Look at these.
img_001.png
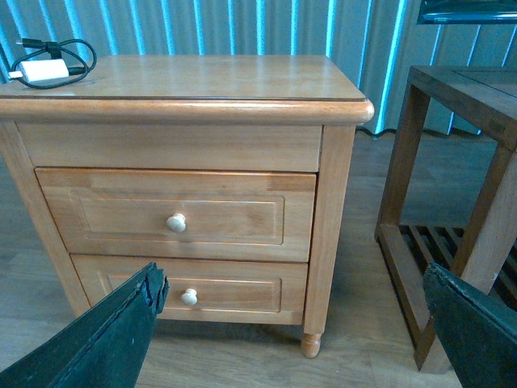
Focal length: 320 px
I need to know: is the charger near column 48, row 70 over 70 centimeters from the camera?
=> no
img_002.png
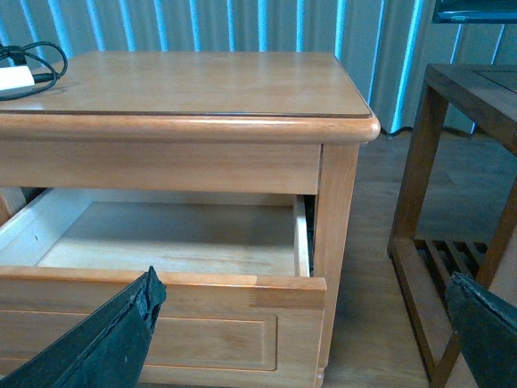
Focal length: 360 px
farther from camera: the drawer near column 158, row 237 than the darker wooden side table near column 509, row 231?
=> yes
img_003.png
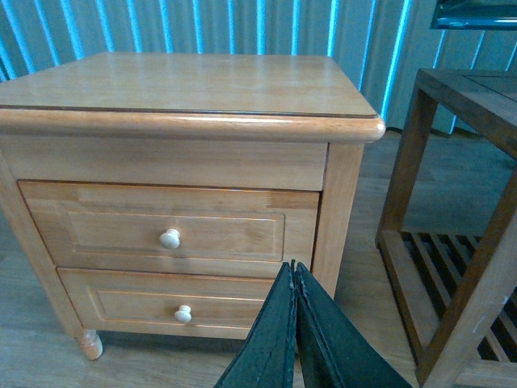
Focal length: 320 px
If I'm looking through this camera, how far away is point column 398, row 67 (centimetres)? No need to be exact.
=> Point column 398, row 67 lies at roughly 151 centimeters from the camera.
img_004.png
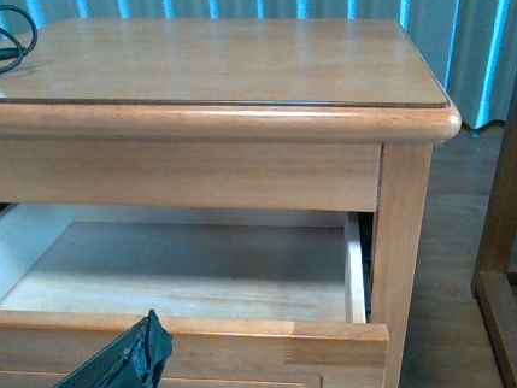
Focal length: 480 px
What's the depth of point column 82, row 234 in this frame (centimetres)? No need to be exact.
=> In camera coordinates, point column 82, row 234 has a depth of 58 centimeters.
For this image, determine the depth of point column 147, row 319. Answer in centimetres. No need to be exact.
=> The estimated depth of point column 147, row 319 from the camera is 10 centimeters.
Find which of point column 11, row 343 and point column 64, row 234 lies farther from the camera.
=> Between point column 11, row 343 and point column 64, row 234, the greater distance from the camera belongs to point column 64, row 234.
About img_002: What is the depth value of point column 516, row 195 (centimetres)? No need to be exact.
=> The camera is separated from point column 516, row 195 by 38 centimeters.
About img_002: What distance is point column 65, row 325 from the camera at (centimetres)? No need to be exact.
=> Seen from the camera, point column 65, row 325 lies at a depth of 32 centimeters.
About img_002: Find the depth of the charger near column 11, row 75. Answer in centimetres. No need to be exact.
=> The camera depth at the charger near column 11, row 75 is 39 centimeters.
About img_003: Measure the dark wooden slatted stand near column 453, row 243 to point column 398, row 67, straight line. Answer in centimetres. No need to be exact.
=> The actual distance between the dark wooden slatted stand near column 453, row 243 and point column 398, row 67 is close to 102 centimeters.
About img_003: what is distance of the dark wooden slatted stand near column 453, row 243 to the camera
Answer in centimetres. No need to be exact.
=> In camera coordinates, the dark wooden slatted stand near column 453, row 243 has a depth of 82 centimeters.
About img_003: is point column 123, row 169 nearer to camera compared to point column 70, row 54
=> yes
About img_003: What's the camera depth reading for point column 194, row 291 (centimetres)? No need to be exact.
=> Judging by eye, point column 194, row 291 is 48 centimeters from the camera.
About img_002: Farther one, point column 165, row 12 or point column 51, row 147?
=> Of point column 165, row 12 and point column 51, row 147, the camera is farther from point column 165, row 12.
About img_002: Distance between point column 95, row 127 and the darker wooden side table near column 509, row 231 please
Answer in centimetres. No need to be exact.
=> Between point column 95, row 127 and the darker wooden side table near column 509, row 231, the distance is 46 centimeters.
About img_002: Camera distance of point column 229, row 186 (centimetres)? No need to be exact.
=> The camera sees point column 229, row 186 at a depth of 39 centimeters.
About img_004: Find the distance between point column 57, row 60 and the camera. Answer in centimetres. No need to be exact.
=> Relative to the camera, point column 57, row 60 sits at a depth of 48 centimeters.
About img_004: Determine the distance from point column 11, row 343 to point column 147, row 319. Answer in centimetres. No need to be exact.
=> The distance of point column 11, row 343 from point column 147, row 319 is about 25 centimeters.
